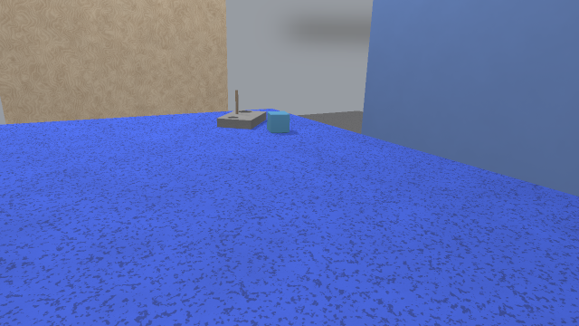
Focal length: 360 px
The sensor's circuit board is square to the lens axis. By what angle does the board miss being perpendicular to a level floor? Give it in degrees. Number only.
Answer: 17
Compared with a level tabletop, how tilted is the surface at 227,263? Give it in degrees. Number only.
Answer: 0
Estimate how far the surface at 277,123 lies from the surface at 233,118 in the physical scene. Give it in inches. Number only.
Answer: 4
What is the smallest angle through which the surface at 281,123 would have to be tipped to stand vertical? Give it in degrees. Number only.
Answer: 0
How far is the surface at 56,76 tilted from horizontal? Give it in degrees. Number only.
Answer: 90
